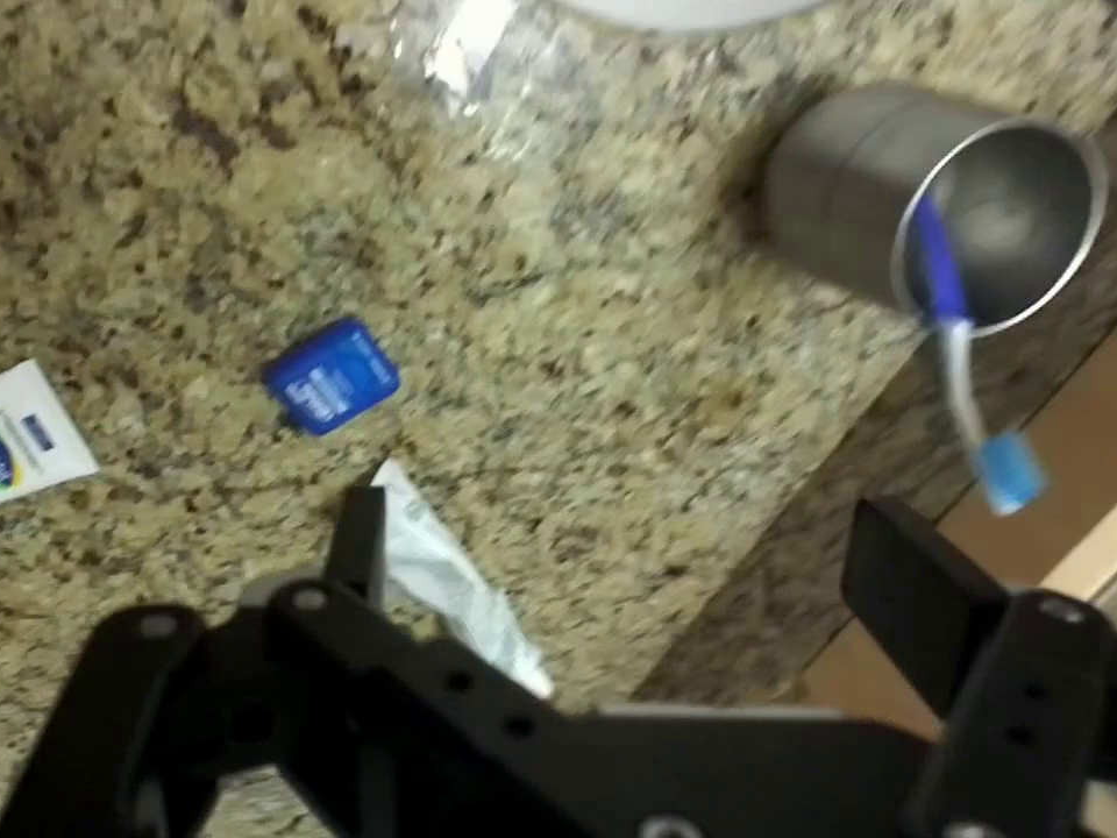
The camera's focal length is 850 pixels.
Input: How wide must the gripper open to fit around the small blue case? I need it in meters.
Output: Approximately 0.052 m.
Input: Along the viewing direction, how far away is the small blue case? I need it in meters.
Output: I'd say 0.380 m.
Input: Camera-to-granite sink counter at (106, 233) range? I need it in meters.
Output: Close to 0.350 m.
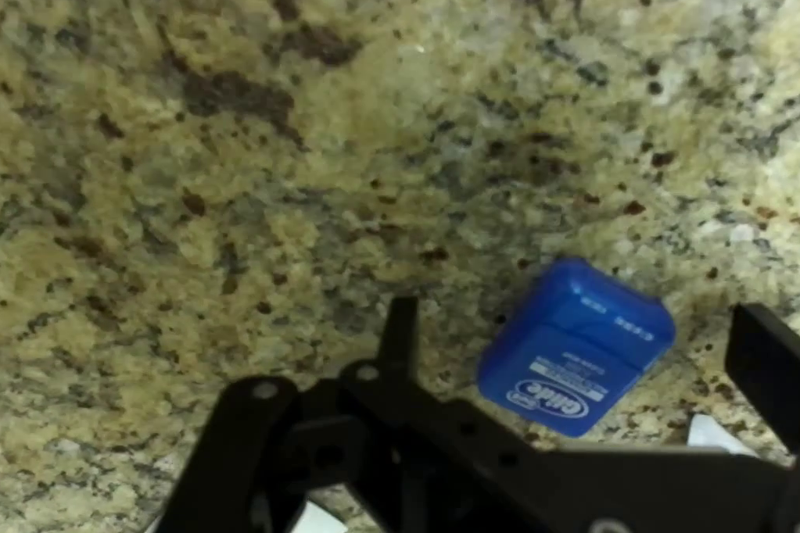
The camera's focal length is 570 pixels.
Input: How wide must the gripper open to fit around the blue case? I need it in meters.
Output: Approximately 0.040 m.
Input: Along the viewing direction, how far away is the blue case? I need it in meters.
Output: I'd say 0.160 m.
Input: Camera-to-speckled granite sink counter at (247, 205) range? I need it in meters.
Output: Close to 0.159 m.
